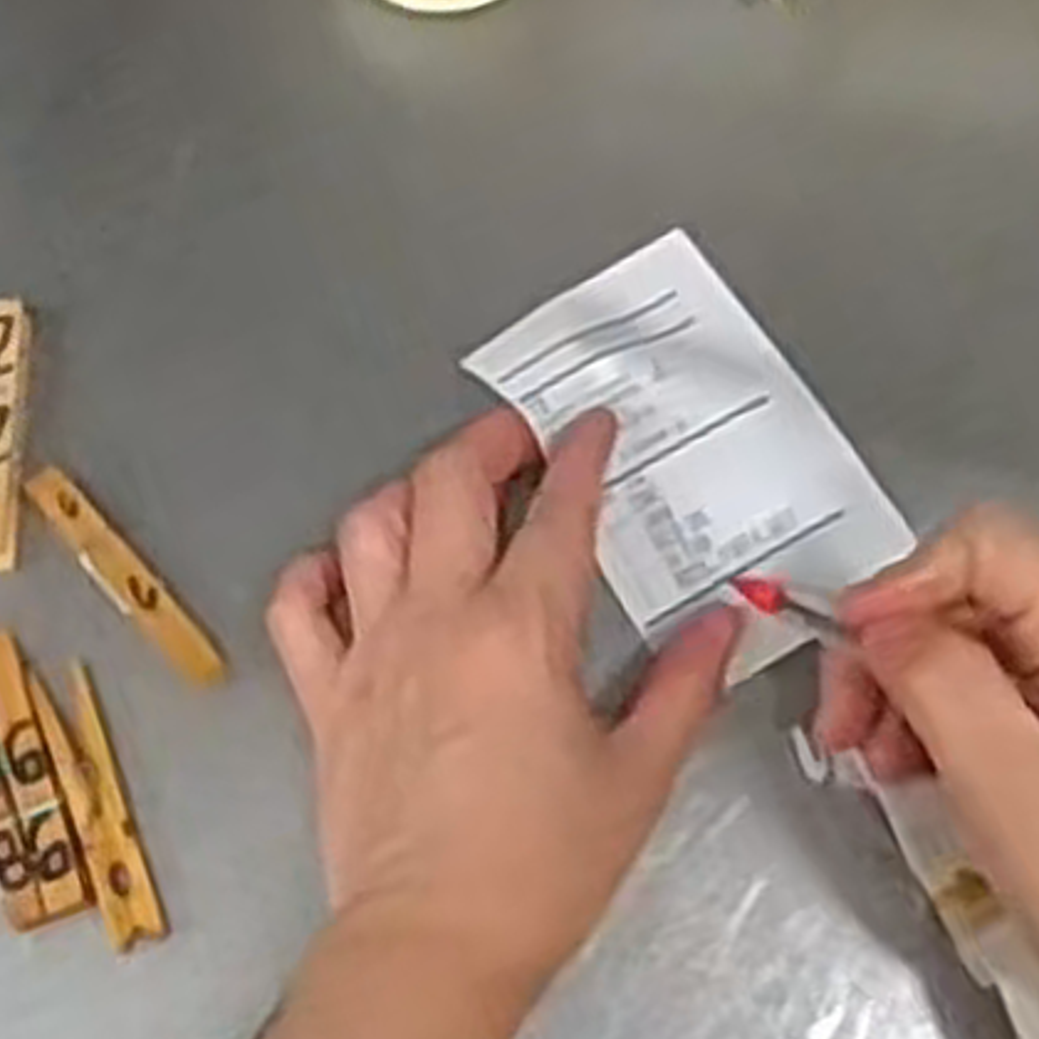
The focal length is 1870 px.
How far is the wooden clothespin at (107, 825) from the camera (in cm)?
46.5
